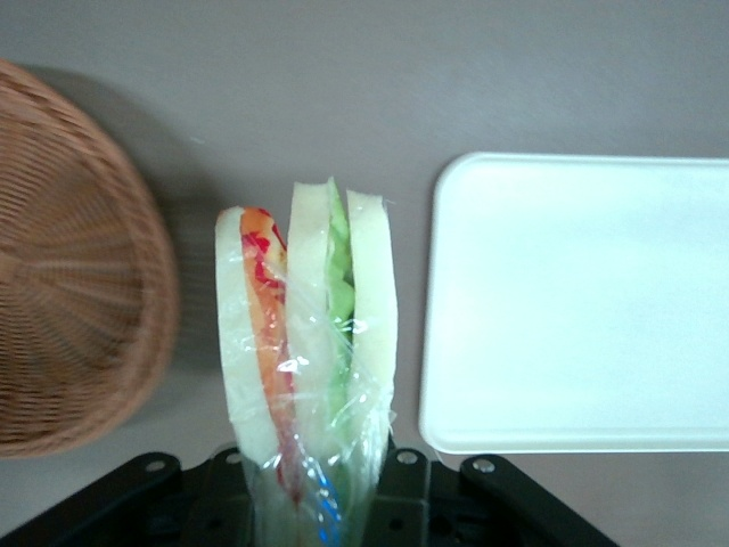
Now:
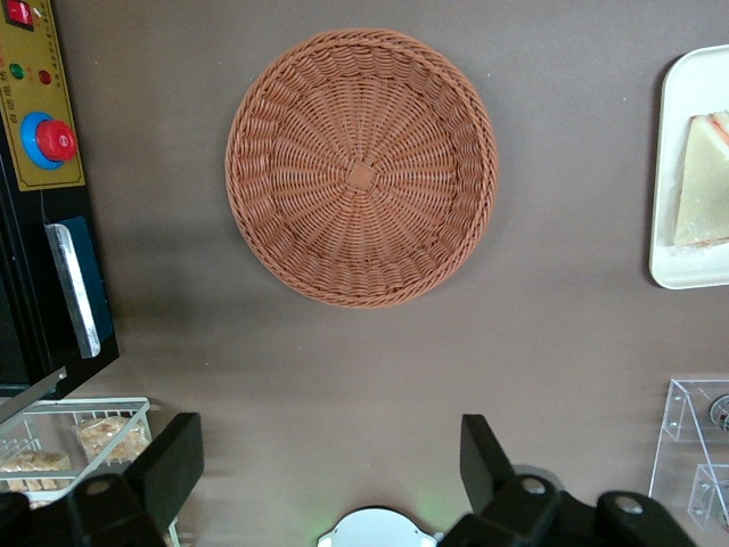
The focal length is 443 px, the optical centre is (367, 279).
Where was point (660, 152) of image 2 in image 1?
[432, 279]
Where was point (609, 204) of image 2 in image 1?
hidden
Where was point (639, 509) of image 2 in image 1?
on the gripper
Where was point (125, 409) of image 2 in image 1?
out of view
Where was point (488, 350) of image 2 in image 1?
hidden
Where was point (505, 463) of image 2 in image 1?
on the gripper
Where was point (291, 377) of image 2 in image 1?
out of view
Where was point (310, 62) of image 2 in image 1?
out of view
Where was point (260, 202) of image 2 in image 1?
out of view
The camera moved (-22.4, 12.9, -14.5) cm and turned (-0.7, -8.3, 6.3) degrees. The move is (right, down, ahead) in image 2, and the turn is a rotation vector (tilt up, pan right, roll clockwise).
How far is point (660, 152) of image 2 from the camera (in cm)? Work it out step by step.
In image 1: (432, 279)
Lens distortion: small
Corrected for the turn = (432, 279) rotated by (0.7, 8.3, -6.3) degrees = (499, 263)
Parallax in x = 499 - 660 = -161 px
Pixels from centre = 499 - 367 = 132 px
Depth = (focal length * move right - pixels from centre * move ahead) / parallax = (443 * (-22.4) - 132 * (-14.5)) / (-161) = (-9923.2 - (-1914)) / (-161) = -8009.2 / (-161) = 49.7 cm
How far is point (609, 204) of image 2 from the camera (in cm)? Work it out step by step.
In image 1: hidden, so can't triangulate
Estimated depth ≈ 51.7 cm
